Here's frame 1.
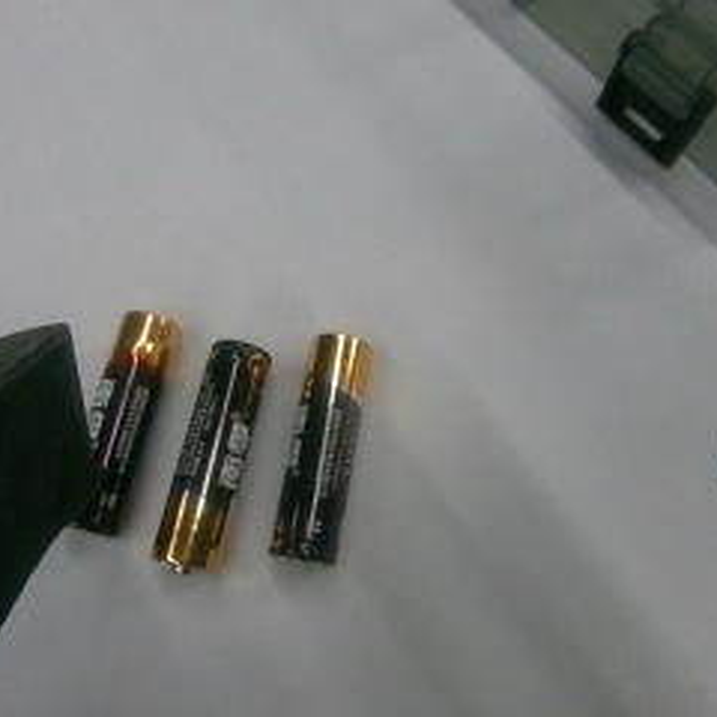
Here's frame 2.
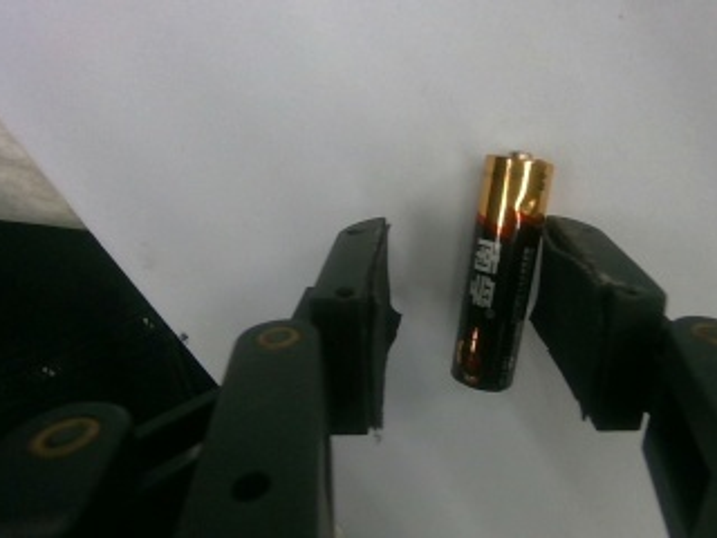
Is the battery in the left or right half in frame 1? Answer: Left.
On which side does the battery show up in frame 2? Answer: Right.
